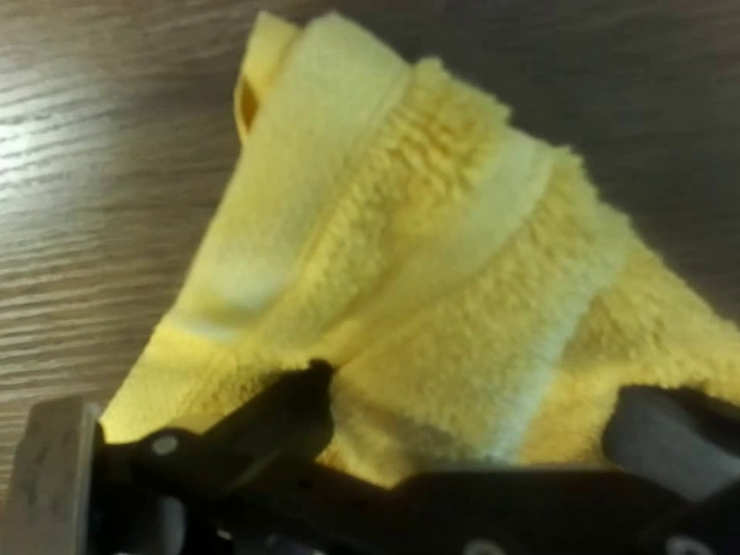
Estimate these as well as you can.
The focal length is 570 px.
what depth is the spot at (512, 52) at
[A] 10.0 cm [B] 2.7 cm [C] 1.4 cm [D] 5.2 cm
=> [A] 10.0 cm
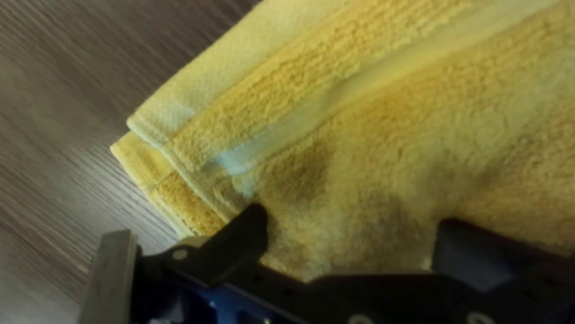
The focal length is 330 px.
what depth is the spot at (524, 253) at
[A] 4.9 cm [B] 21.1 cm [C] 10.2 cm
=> [C] 10.2 cm
